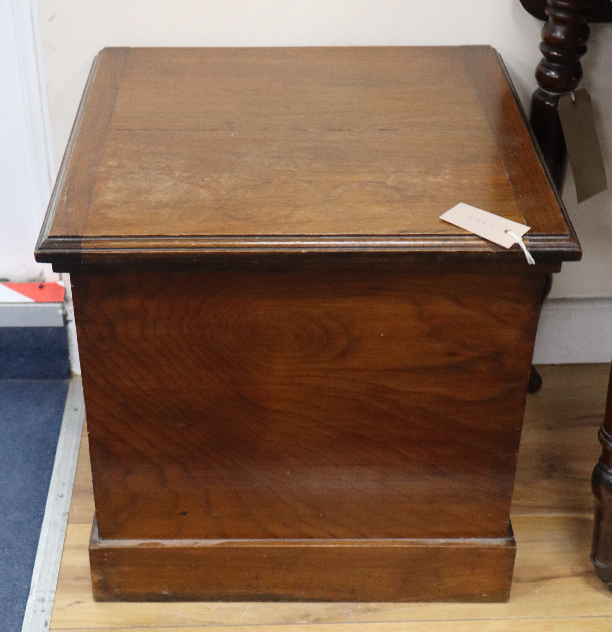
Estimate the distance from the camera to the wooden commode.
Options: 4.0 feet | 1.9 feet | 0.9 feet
4.0 feet

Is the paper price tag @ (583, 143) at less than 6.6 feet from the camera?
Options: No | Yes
Yes

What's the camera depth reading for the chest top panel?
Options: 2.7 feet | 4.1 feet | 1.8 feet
4.1 feet

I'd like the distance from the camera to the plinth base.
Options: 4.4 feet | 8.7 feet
4.4 feet

